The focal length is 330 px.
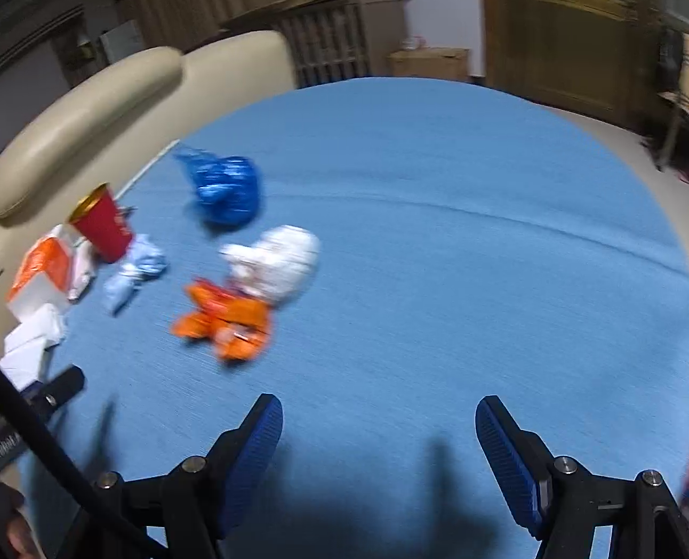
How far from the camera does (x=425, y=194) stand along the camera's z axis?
27.9 centimetres

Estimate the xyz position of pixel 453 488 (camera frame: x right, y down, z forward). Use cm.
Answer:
(5.1, 10.1, 12.9)

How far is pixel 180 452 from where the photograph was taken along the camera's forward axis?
17.1 cm

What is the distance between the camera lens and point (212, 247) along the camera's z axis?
0.981 ft

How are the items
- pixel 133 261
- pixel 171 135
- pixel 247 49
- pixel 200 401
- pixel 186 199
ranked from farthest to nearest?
pixel 247 49
pixel 171 135
pixel 186 199
pixel 133 261
pixel 200 401

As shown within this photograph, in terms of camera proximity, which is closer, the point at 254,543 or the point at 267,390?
the point at 254,543

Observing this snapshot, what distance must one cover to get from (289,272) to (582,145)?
382mm

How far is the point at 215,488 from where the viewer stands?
0.063m

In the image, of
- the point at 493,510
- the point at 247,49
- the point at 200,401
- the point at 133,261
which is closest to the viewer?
the point at 493,510

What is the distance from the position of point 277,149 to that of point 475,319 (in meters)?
0.350

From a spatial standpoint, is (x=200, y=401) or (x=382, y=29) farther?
(x=382, y=29)

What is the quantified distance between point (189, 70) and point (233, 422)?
78.1 cm

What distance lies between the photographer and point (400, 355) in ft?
0.605

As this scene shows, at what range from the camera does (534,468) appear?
6.2cm

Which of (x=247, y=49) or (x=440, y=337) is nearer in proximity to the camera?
(x=440, y=337)

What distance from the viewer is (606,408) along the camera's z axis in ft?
0.421

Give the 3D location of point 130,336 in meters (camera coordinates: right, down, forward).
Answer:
(-0.196, 0.046, 0.249)

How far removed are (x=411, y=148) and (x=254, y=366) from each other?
0.281m

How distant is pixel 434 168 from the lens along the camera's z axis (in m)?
0.306

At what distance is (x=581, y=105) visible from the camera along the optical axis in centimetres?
167.3

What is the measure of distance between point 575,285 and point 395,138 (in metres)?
0.268

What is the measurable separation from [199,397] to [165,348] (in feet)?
0.205

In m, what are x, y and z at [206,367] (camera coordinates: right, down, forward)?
(-0.098, 0.059, 0.209)
